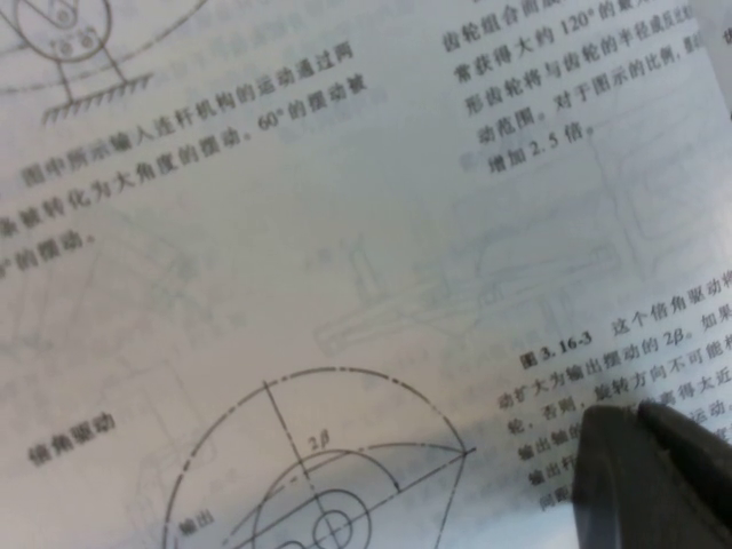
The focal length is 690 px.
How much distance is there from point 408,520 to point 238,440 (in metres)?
0.030

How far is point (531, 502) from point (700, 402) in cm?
3.4

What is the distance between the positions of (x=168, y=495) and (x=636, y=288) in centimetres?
7.8

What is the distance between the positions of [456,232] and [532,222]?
1.2 cm

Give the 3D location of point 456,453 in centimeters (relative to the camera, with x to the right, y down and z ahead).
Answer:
(1.5, 2.6, 10.7)

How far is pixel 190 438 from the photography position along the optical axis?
96mm

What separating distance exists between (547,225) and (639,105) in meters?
0.024

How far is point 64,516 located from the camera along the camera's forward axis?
0.094 metres

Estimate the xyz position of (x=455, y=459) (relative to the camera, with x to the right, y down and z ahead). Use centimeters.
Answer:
(1.5, 2.7, 10.7)

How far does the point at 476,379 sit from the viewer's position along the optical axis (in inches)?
4.20

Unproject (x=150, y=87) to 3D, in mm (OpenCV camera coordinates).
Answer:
(-28, -26, 92)

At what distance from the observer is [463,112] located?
102mm

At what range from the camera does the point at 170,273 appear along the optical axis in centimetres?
9.4

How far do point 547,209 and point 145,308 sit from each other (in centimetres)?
6.1

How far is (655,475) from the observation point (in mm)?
87

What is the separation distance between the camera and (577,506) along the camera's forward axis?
0.371ft

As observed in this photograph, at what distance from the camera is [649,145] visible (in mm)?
110

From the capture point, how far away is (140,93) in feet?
0.299
